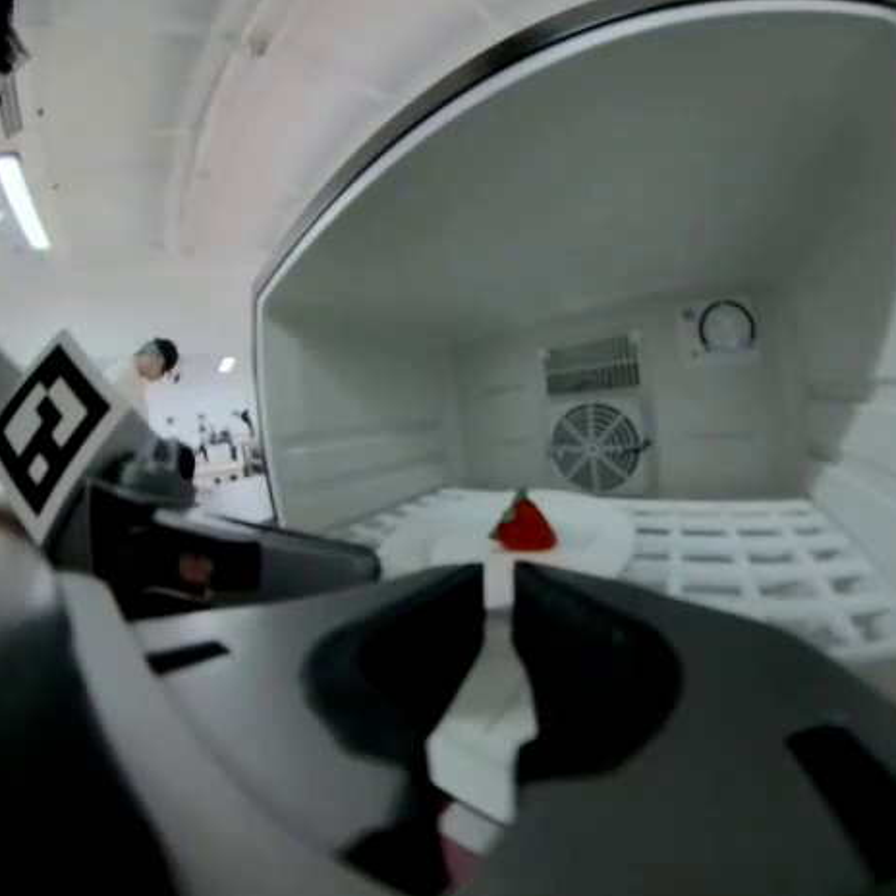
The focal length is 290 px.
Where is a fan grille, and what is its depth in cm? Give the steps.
Location: (597, 447)
Endpoints: (555, 425), (636, 466)
Apparent size = sqrt((636 - 555)^2 + (466 - 425)^2) = 91 px
True size: about 8.2 cm
Distance from the camera = focal length * true size / apparent size = 290 * 8.2 / 91 = 26.1 cm
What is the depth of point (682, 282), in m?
0.190
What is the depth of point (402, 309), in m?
0.233
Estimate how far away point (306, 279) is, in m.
0.161
